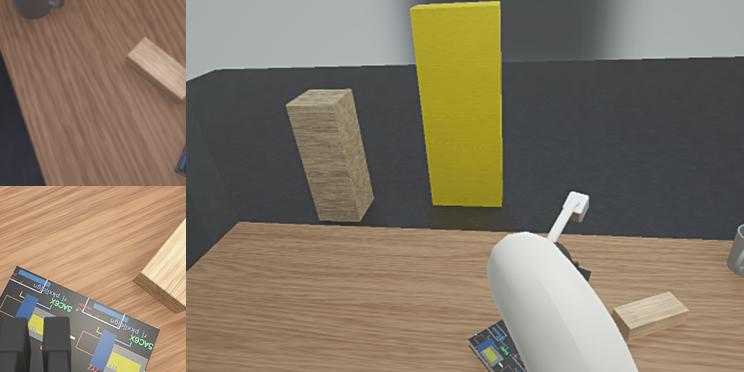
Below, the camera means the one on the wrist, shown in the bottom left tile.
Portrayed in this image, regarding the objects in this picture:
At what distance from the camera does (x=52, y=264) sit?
28.6 cm

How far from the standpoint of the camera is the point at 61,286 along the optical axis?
26.2cm

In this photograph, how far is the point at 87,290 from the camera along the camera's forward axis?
28.3 centimetres

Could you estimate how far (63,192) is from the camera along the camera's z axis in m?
0.310

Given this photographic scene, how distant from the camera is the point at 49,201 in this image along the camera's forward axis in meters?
0.306

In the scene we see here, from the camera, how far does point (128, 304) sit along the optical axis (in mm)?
283

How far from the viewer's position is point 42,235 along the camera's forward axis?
0.294 meters
